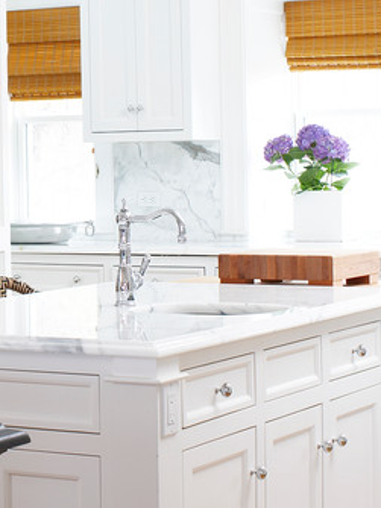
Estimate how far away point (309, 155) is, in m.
5.555
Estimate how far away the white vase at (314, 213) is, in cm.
566.4
